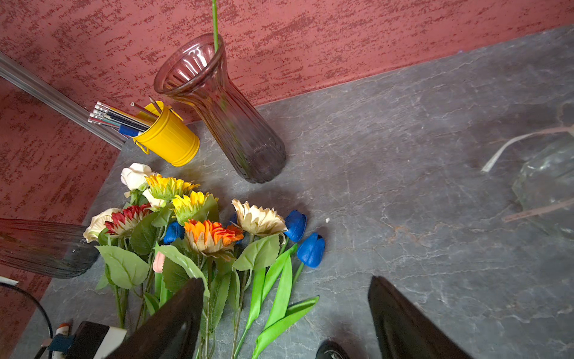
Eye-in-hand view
> In gripper-forward terms, how far away is the stem at pixel (216, 39) from the tips? [centimeters] Roughly is fine. Digits only.
20
> To grab the stem at pixel (216, 39), do I steer left or right?
left
